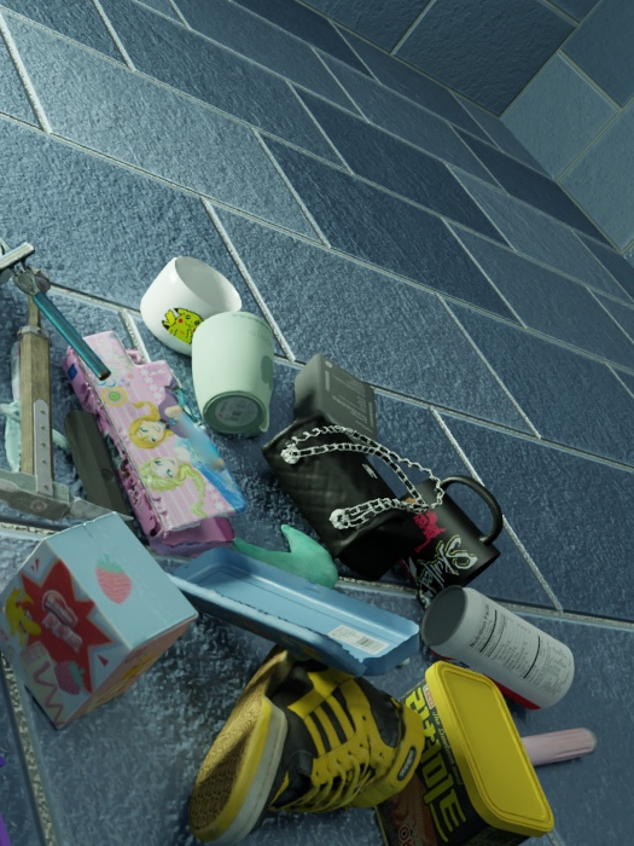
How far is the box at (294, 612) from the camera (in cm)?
80.2
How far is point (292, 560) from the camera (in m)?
0.962
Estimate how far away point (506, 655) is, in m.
0.999
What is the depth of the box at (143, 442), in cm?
96.0
